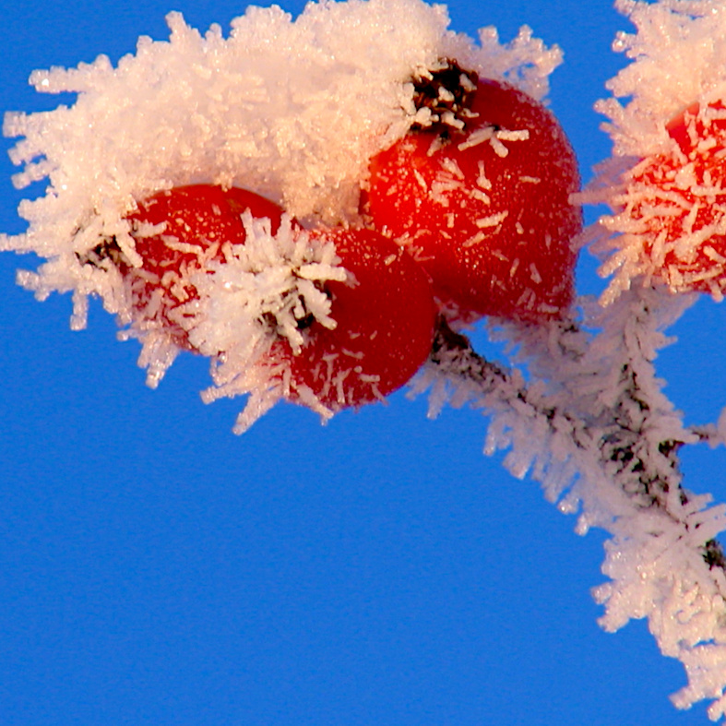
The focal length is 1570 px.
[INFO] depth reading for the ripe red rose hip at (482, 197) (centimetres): 7.2
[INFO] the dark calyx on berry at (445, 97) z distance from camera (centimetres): 7.2
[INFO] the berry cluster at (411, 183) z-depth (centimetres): 7.3
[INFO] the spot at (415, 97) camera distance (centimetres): 7.2
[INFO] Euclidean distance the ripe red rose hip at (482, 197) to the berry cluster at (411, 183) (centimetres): 0.3
